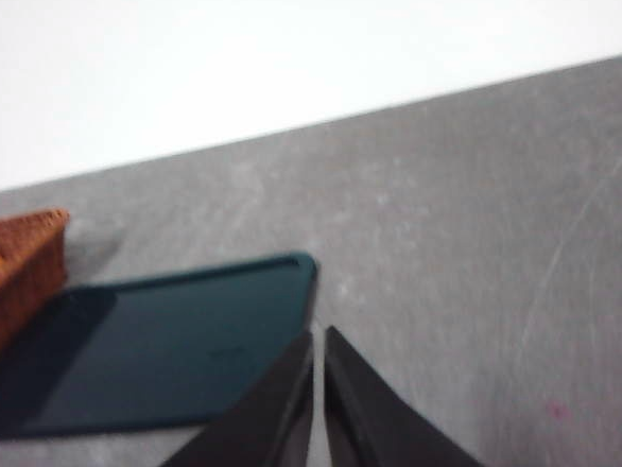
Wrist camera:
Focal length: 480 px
Q1. If I'm looking through this camera, how far away is the spot at pixel (152, 117)?
A1. 75.1 centimetres

Q2. For this image, is the camera closer to the spot at pixel (499, 306) or not, when compared with the spot at pixel (92, 105)?
A2. yes

Q3. is the spot at pixel (421, 242) nearer to camera compared to the spot at pixel (330, 115)
A3. yes

